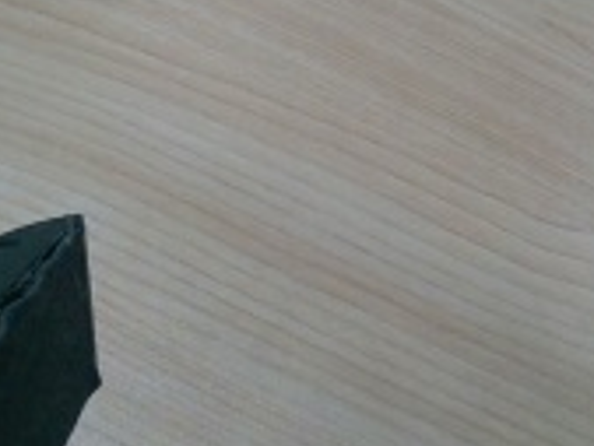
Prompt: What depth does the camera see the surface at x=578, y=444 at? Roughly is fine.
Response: 7 inches

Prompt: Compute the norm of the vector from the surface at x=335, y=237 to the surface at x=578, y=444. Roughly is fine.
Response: 3 inches

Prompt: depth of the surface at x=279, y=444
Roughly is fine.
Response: 6 inches

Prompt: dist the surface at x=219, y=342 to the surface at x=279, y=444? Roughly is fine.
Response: 1 inch

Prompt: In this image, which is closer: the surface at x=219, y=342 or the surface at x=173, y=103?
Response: The surface at x=219, y=342

